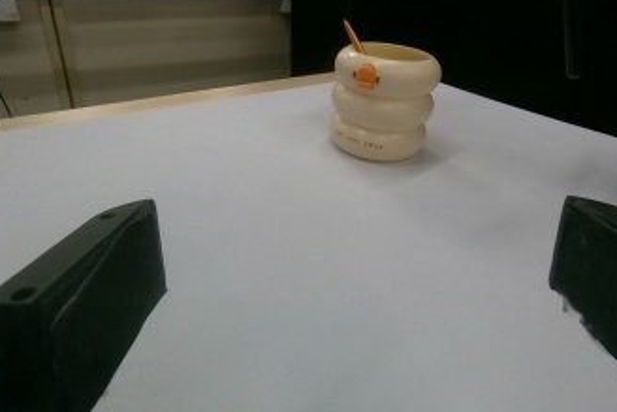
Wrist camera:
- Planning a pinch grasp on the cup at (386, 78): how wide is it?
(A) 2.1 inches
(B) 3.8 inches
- B
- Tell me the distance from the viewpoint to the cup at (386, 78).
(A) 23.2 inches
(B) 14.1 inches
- B
